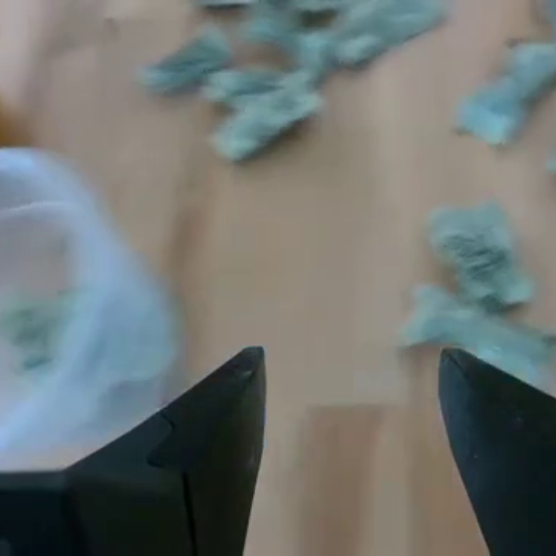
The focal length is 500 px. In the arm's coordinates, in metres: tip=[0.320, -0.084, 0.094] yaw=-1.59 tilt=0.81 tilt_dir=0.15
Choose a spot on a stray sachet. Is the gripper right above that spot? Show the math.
Stray sachet: at (470, 240)
Where the gripper would land: (378, 433)
Offset right in the image ≈ 0.043 m
Offset up in the image ≈ 0.074 m
Image right, in the arm's axes = (cos(yaw), sin(yaw)) = (cos(-1.59), sin(-1.59)) = (-0.019, -1.000)
Image up, in the arm's axes = (-sin(yaw), cos(yaw)) = (1.000, -0.019)
Move = offset right * image right + offset up * image up = 0.043 * (-0.019, -1.000) + 0.074 * (1.000, -0.019) = (0.073, -0.044) m
Goal = tip + move = (0.320, -0.084) + (0.073, -0.044) = (0.393, -0.128) m
Distance to move = sqrt(0.073^2 + (-0.044)^2) = 0.085 m
Lined up (within 0.02 m)? 0.085 >= 0.02, so no
